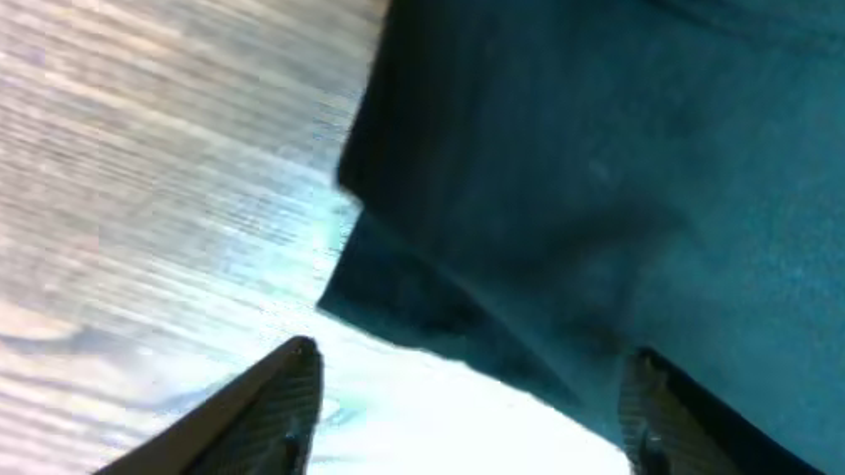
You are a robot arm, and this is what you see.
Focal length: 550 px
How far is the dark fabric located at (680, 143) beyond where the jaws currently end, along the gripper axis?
4 cm
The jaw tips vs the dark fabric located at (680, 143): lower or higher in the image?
Lower
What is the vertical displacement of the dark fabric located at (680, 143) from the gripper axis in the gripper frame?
Up: 3 cm
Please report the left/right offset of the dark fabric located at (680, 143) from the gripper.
Right: 5 cm
